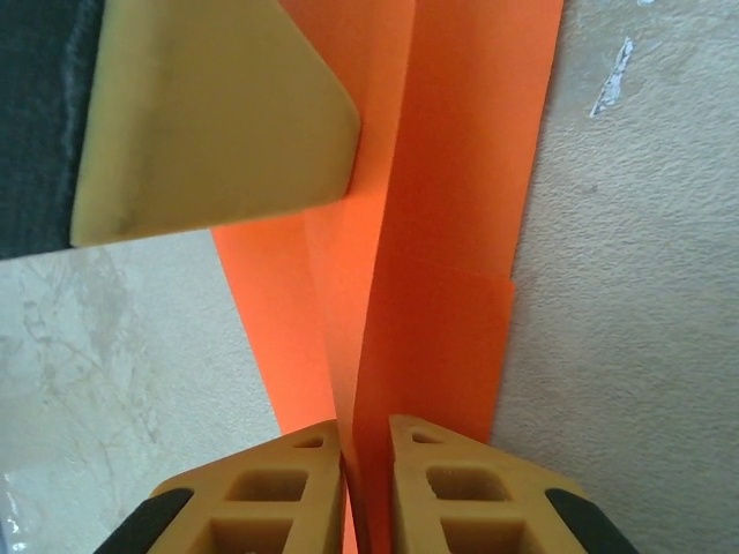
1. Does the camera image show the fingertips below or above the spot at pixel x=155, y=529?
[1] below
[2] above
2
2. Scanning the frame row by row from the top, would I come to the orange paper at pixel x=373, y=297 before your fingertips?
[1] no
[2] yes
2
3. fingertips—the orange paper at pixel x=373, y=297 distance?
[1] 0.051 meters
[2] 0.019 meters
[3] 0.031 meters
3
